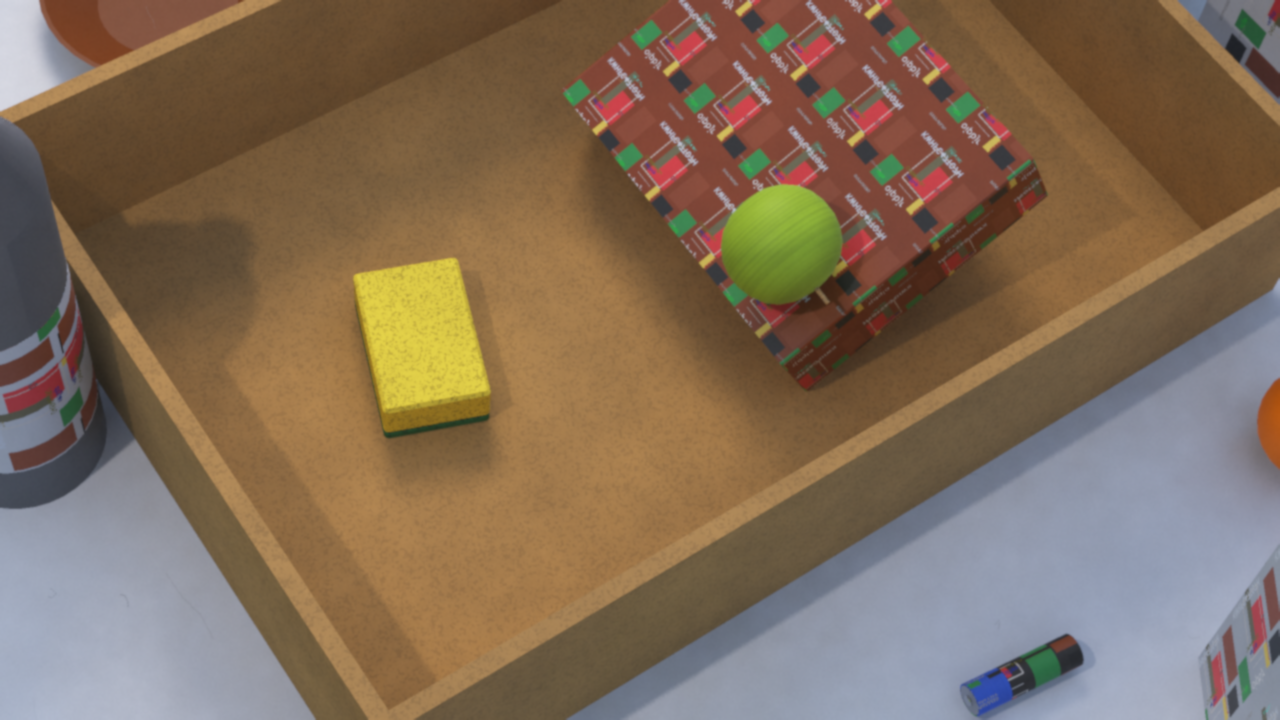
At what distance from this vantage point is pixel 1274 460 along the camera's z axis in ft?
4.107

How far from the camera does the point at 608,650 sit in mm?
1122

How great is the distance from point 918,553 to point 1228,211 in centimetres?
28.2

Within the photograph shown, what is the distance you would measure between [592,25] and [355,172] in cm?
17.9

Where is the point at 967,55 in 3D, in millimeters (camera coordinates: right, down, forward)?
(200, -186, 1405)

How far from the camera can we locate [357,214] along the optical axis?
131.1cm

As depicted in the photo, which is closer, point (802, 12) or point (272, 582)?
point (272, 582)

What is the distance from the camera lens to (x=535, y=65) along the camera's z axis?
137.5cm

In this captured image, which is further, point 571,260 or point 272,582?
point 571,260

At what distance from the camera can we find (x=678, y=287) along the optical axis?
130.2 centimetres

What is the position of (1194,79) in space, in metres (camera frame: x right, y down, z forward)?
(0.312, -0.158, 1.290)

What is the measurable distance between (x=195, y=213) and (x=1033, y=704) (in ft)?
1.765

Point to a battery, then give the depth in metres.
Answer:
(1021, 674), 1.179 metres

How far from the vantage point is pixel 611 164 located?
4.404ft

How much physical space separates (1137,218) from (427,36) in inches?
16.97

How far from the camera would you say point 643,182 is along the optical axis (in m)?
1.271

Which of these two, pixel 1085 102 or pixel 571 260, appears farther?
pixel 1085 102

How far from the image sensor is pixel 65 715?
3.764ft
